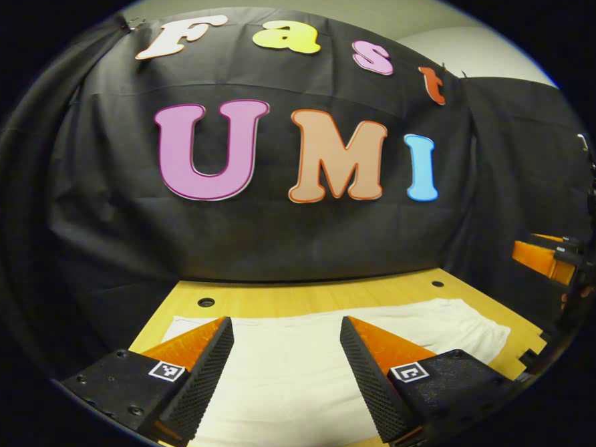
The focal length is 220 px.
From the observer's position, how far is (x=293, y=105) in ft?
1.592

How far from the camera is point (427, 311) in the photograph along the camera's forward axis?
471 mm

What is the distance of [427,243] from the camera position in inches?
25.57

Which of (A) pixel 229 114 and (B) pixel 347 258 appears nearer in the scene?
(A) pixel 229 114

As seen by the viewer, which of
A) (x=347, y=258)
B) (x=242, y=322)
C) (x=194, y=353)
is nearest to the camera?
(x=194, y=353)

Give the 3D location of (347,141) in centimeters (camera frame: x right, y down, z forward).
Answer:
(13.6, -25.7, 53.9)

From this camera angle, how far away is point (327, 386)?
0.260 metres

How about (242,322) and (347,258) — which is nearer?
(242,322)

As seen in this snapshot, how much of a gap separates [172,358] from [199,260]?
1.682 ft

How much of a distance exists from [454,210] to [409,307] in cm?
41.4

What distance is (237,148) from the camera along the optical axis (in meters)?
0.474

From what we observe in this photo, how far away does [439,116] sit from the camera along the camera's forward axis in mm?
561

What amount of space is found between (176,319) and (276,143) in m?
0.555

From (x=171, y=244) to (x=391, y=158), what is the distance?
0.703 metres

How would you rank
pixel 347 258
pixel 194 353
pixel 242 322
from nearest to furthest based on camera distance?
pixel 194 353, pixel 242 322, pixel 347 258

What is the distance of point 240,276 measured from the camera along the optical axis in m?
0.589

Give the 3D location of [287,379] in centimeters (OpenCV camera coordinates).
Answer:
(-1.5, 30.7, 27.6)

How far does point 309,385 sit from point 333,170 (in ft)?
1.824

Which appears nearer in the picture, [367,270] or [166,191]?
[166,191]

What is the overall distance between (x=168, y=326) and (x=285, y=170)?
523mm

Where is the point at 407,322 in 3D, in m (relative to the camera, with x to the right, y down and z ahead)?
(0.284, 0.285, 0.443)

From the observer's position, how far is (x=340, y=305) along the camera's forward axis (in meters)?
0.533

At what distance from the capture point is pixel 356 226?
60.7 cm
